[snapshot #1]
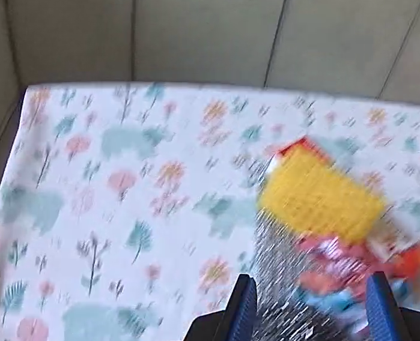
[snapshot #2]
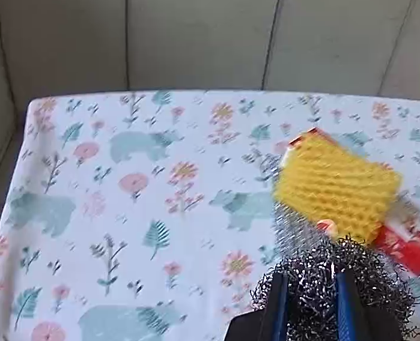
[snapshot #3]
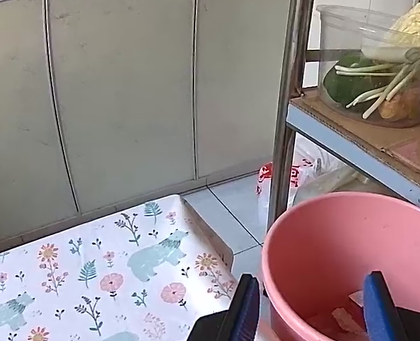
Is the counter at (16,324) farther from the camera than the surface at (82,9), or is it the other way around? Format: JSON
{"answer": "surface at (82,9)"}

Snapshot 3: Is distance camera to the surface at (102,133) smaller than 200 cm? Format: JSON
{"answer": true}

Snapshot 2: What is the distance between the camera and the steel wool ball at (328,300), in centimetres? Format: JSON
{"answer_cm": 12}

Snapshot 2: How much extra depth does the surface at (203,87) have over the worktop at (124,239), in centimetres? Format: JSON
{"answer_cm": 82}

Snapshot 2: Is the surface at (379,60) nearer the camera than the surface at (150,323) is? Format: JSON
{"answer": false}

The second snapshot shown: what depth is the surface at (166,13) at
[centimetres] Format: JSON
{"answer_cm": 91}

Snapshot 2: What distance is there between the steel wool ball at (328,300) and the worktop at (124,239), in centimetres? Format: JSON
{"answer_cm": 17}

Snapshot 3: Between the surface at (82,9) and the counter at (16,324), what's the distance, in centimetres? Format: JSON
{"answer_cm": 75}

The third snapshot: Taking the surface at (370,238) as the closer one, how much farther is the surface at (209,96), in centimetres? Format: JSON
{"answer_cm": 68}

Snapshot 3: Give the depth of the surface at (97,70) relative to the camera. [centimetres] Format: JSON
{"answer_cm": 91}

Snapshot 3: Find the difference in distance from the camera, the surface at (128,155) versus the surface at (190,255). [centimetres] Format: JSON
{"answer_cm": 73}

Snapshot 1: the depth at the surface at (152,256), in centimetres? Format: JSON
{"answer_cm": 25}

